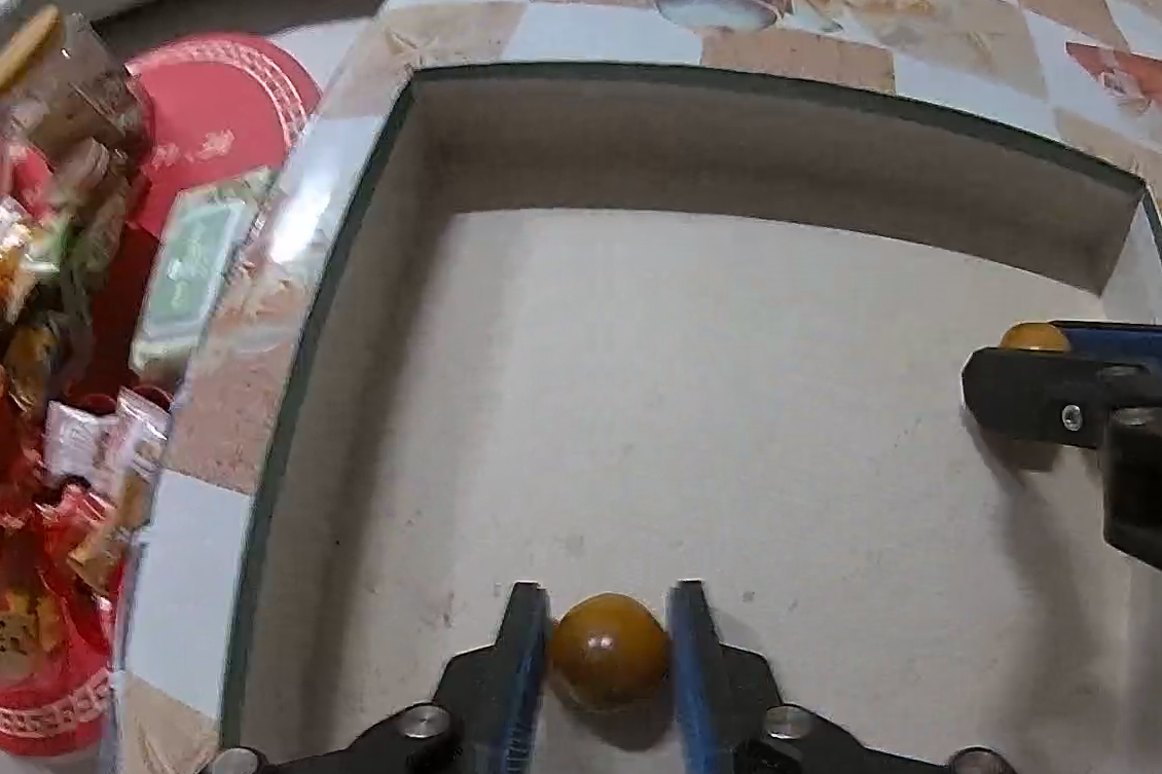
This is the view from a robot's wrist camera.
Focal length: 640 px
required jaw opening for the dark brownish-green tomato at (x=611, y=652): 0.021 meters.
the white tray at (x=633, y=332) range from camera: 0.151 meters.
